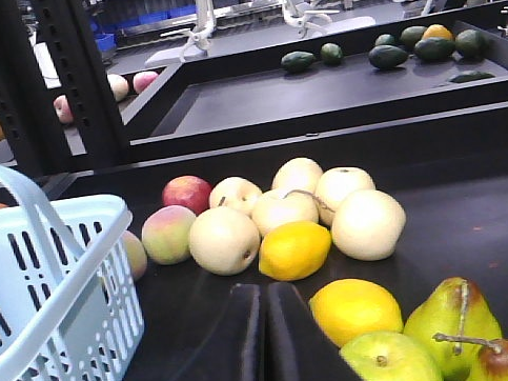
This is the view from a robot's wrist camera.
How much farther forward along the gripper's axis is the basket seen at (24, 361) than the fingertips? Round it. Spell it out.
seventeen centimetres
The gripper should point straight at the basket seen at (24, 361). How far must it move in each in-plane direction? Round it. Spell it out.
fifteen centimetres to the left and fifteen centimetres down
